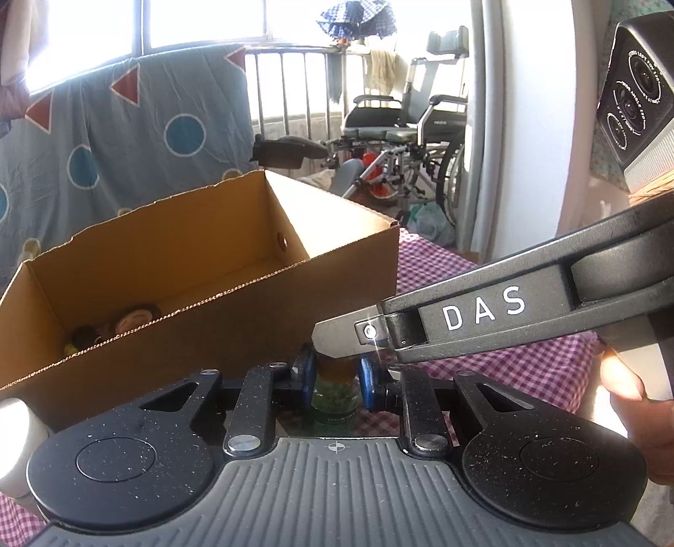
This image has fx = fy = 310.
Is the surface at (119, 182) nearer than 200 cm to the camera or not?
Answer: yes
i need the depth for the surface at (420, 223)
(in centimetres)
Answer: around 131.0 cm
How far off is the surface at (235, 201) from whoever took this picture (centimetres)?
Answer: around 33.8 cm
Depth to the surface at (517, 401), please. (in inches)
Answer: around 2.9 in
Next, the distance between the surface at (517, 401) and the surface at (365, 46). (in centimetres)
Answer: around 208.8 cm
